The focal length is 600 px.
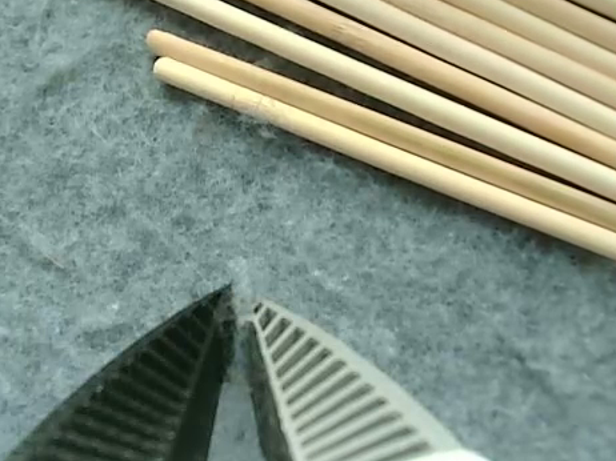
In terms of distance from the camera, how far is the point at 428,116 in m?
0.13

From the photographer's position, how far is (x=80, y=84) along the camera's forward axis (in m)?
0.14

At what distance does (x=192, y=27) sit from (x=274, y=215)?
0.05 meters

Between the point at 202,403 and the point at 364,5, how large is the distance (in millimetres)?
91

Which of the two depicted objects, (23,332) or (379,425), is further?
(23,332)

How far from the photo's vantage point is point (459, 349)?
0.13 metres

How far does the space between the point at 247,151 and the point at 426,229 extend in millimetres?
44

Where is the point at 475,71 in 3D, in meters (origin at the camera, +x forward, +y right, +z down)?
(0.133, 0.036, -0.035)

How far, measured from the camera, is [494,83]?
0.441ft

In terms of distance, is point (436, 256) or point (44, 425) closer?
point (44, 425)

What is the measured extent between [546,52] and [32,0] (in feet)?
0.39

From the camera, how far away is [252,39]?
135 millimetres

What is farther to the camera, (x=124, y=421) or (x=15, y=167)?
(x=15, y=167)

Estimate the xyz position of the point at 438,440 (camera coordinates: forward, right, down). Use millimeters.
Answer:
(78, 16, 26)

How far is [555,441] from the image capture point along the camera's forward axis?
133mm

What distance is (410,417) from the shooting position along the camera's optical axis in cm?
8.3

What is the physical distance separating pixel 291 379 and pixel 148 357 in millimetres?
24

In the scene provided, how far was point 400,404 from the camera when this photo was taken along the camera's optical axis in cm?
8.6

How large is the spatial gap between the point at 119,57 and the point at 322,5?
50mm

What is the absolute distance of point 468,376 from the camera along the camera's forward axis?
0.13m

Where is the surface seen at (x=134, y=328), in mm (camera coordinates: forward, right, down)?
(137, -40, 23)
